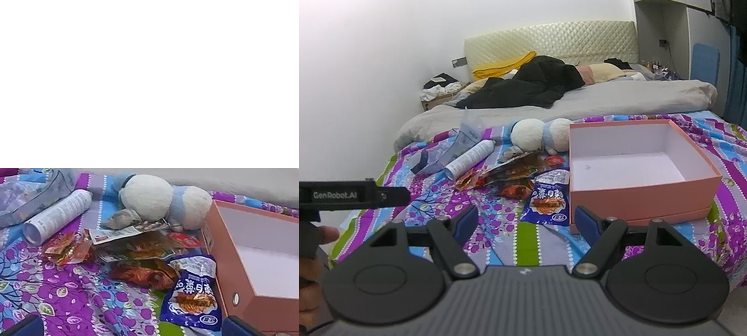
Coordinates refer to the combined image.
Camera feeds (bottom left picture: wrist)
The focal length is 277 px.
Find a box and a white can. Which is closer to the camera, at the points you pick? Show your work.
Box: at (296, 306), depth ≈ 39.8 cm
White can: at (58, 216), depth ≈ 59.2 cm
Compare the depths: 39.8 < 59.2
Closer to the camera: box
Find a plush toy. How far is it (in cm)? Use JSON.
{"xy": [164, 202], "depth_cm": 65.4}
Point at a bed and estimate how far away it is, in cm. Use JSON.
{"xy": [68, 302], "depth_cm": 45.4}
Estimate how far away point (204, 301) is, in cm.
48.3
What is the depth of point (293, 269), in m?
0.660
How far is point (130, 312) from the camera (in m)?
0.470
